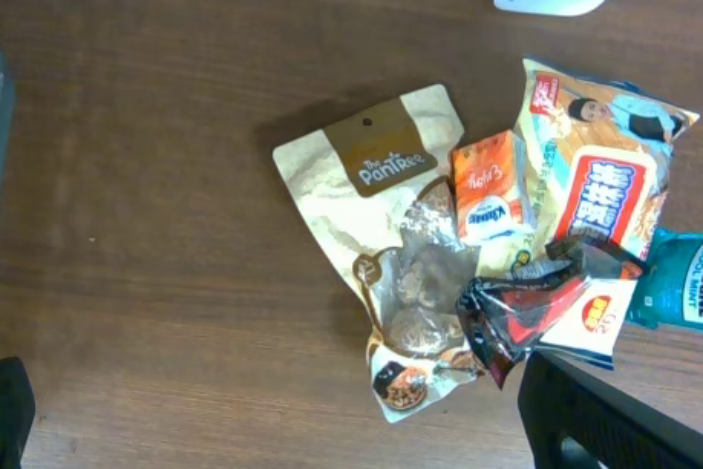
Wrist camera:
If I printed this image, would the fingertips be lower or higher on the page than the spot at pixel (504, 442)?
higher

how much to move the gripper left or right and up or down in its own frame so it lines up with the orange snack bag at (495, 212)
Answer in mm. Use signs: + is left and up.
-153, -86

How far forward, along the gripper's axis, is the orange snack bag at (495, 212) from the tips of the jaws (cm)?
24.3

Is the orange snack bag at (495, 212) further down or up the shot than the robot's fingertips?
up

